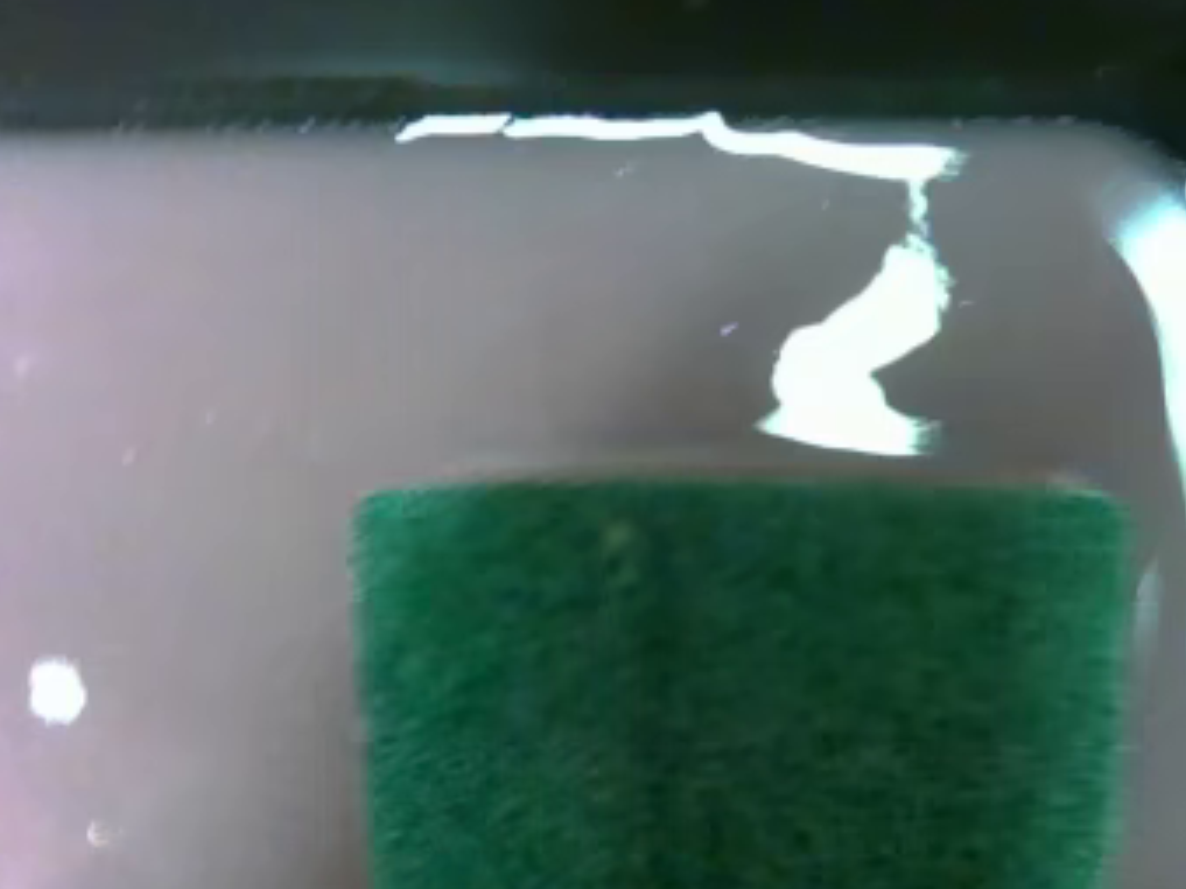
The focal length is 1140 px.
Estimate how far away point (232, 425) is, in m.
0.108
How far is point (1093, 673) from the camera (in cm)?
7.9
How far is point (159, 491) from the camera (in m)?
0.109
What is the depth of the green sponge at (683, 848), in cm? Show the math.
Physical span ~ 5.2 cm
Edge pixels: (372, 848), (1103, 848)
Apparent span = 1103 - 372 = 731 px
Depth = focal length * physical span / apparent span = 1140 * 5.2 / 731 = 8.1 cm
